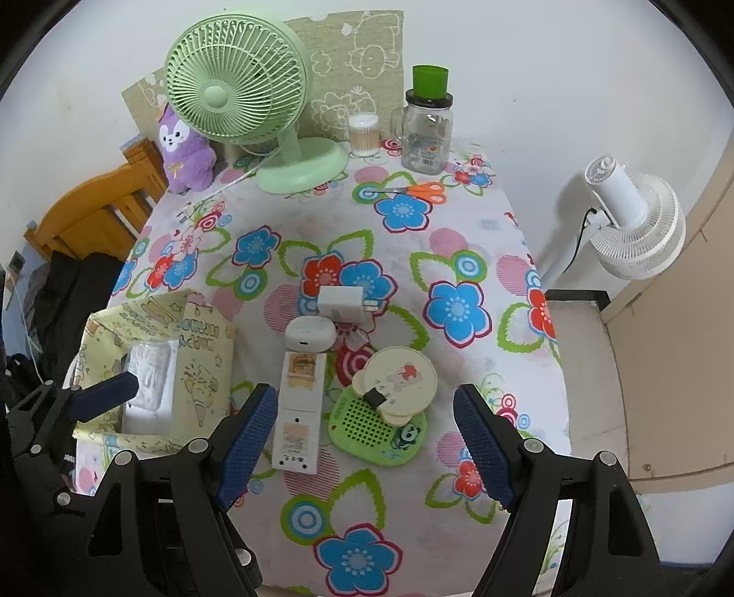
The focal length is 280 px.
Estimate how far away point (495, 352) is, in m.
0.286
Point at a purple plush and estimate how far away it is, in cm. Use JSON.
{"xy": [189, 158], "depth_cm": 41.3}
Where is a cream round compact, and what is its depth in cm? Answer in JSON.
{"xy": [398, 382], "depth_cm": 26.5}
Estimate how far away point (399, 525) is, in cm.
21.2
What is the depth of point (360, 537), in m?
0.208
